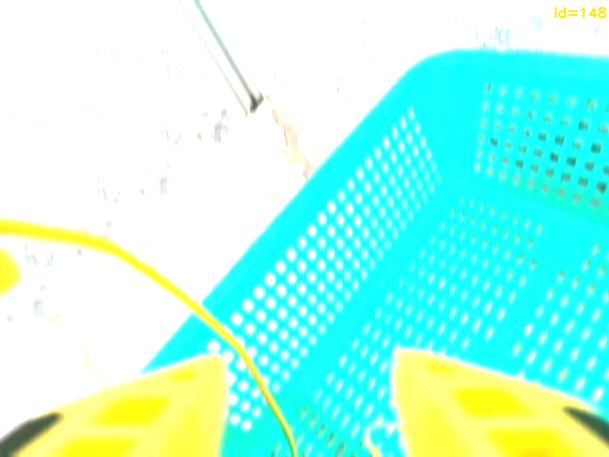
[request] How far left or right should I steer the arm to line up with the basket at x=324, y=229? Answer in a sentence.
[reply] The side offset from the fingertips to the basket at x=324, y=229 works out to 1.2 centimetres right.
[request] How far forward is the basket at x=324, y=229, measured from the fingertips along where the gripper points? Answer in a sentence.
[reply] Along the tool axis, the basket at x=324, y=229 sits beyond the tool tip by 15.7 centimetres.
